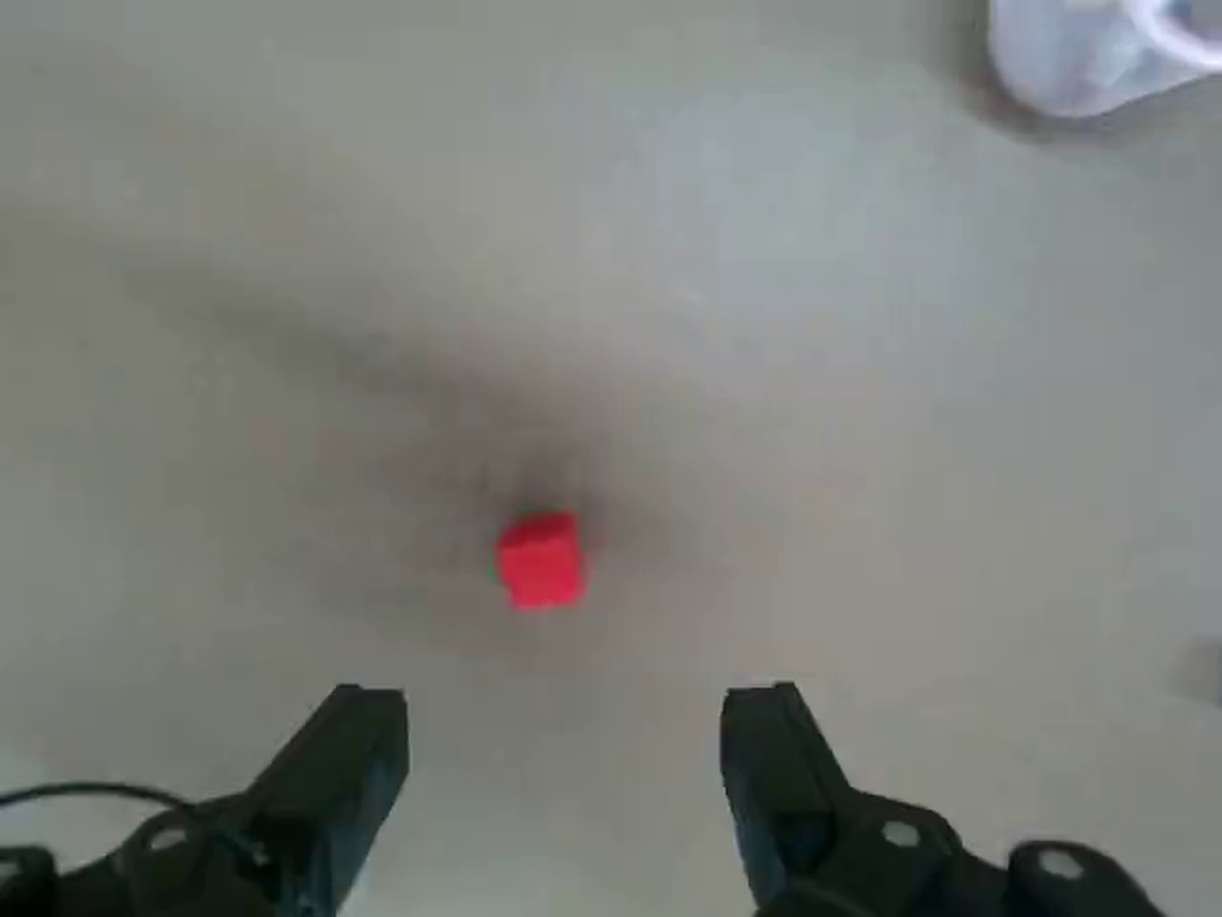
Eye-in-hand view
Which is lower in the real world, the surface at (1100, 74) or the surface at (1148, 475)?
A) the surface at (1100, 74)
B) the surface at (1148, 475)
B
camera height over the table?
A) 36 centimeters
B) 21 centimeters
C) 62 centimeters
A
